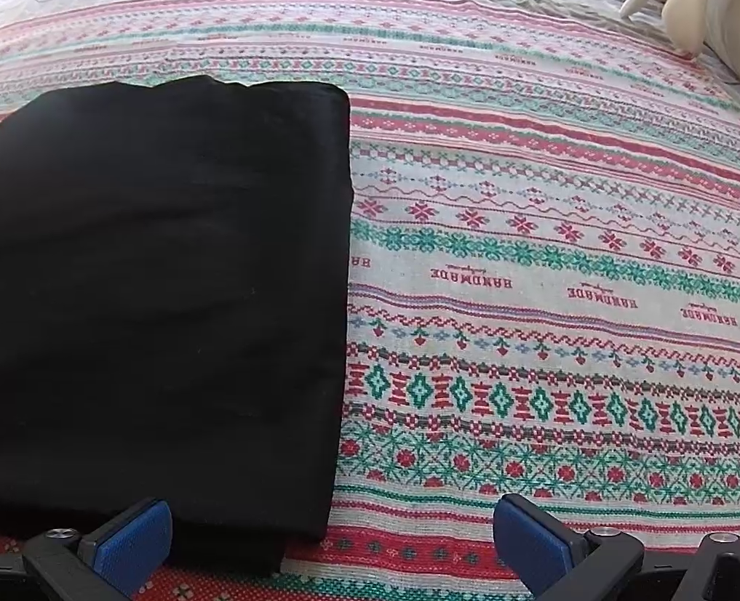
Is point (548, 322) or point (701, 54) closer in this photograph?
point (548, 322)

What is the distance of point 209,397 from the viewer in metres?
0.19

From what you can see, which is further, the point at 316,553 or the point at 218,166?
the point at 218,166

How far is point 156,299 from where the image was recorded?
20.7cm

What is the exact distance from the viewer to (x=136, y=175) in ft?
0.85

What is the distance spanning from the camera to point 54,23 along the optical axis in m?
0.56

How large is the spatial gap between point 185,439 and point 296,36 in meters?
0.42

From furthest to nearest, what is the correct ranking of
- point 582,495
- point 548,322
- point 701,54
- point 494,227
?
point 701,54 > point 494,227 > point 548,322 > point 582,495

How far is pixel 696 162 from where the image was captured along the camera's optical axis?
1.244ft

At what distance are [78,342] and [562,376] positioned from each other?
202 millimetres

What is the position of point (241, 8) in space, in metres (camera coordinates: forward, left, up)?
(0.536, 0.137, 0.334)

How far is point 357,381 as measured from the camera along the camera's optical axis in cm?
21.6

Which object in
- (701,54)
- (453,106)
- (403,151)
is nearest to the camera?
(403,151)

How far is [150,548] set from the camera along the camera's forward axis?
3.88 inches

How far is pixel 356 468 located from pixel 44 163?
0.24m

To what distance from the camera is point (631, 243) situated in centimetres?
29.5

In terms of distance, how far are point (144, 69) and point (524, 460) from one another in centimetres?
43.9

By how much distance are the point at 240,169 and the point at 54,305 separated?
114 mm

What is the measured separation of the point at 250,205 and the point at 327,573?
16.4cm

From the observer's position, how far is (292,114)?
0.30 m

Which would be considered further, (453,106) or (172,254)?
(453,106)

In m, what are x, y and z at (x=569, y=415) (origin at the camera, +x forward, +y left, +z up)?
(0.213, -0.084, -0.046)

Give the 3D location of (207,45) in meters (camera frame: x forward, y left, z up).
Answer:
(0.458, 0.148, 0.246)
